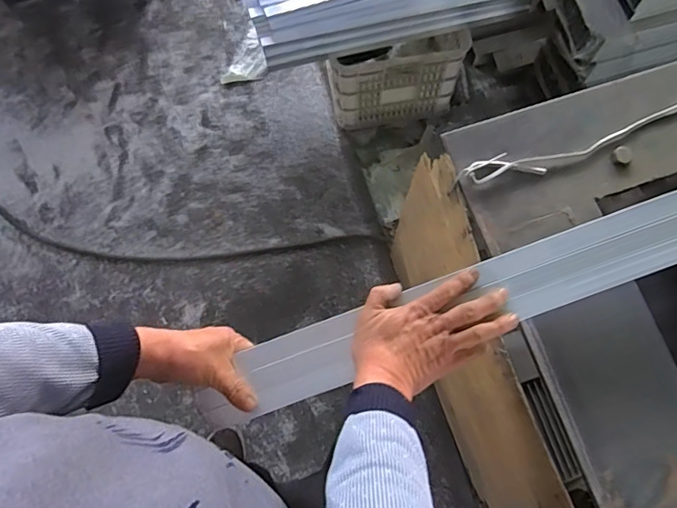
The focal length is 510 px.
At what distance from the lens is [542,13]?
1538 millimetres

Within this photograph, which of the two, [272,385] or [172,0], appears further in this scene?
[172,0]

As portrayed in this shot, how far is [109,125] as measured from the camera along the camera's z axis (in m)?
1.621

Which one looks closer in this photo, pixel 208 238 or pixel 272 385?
pixel 272 385

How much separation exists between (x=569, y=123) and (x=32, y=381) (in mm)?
687

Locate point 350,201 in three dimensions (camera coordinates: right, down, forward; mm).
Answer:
(38, -157, 1547)

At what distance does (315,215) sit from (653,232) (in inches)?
41.58

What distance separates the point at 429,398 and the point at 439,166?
83.8 centimetres

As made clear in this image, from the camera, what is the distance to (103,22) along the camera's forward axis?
1711mm

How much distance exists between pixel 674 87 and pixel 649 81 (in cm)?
3.8

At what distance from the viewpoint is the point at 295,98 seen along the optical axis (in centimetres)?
163.2

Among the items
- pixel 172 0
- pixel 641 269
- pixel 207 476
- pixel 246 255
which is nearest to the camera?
pixel 207 476

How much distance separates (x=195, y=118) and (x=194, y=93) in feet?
0.266

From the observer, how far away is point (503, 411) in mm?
694

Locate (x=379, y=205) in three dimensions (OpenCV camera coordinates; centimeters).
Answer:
(12.3, -14.3, 151.4)

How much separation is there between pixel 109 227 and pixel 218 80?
55.6 centimetres

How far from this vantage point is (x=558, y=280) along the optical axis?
1.887 ft

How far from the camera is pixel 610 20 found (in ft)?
3.684

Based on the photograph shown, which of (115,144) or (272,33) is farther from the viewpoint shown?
(115,144)

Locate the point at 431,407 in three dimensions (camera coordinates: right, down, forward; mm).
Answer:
(253, 419, 1381)

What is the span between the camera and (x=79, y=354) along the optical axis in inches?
19.20

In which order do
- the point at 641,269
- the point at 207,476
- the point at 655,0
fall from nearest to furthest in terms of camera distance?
the point at 207,476 → the point at 641,269 → the point at 655,0

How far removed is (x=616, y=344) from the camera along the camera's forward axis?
64.1 cm
